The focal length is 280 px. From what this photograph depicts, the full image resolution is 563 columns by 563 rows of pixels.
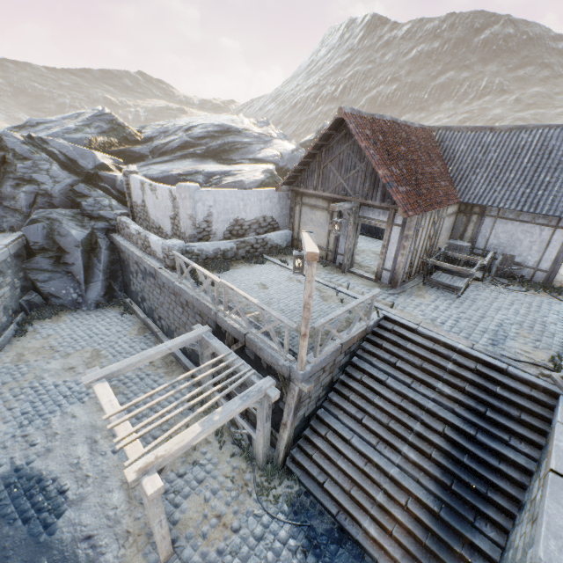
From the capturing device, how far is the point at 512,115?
6200 centimetres

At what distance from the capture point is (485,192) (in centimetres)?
1195

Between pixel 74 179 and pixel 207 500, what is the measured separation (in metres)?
16.7

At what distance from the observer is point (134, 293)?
14406 mm

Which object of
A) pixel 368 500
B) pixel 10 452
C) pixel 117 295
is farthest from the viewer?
pixel 117 295

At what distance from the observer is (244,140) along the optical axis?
24797mm

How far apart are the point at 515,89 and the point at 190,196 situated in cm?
9703

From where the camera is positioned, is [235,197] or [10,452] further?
[235,197]

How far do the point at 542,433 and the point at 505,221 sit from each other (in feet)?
30.2

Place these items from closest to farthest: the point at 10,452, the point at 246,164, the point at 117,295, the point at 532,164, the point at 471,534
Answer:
the point at 471,534, the point at 10,452, the point at 532,164, the point at 117,295, the point at 246,164

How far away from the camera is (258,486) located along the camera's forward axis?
7.36 m

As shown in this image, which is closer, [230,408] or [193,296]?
[230,408]

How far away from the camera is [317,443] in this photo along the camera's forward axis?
7.76 m

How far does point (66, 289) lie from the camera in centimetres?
1431

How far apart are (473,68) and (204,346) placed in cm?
10691

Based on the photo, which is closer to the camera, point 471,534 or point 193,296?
point 471,534

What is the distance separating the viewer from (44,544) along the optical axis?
6.14 metres

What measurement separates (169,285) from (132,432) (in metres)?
6.44

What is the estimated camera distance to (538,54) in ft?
243

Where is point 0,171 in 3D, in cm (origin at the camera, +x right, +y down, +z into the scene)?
(-1519, -597, 1522)

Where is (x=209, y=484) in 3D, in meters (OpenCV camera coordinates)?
(-1.88, 5.32, 7.38)

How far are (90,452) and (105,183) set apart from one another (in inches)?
563

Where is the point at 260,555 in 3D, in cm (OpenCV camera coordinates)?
(-45, 599, 615)
